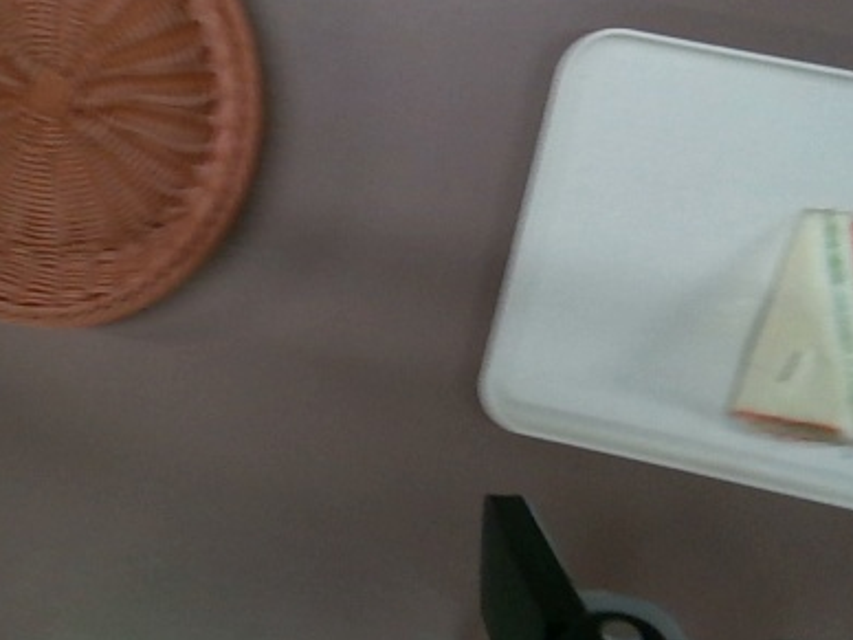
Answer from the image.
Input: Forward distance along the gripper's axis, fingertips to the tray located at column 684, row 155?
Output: Approximately 36.9 centimeters.
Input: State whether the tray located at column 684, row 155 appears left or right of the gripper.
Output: Right.
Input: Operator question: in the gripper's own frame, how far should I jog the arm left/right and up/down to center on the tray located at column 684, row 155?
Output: Right 24.9 centimeters, up 4.0 centimeters.
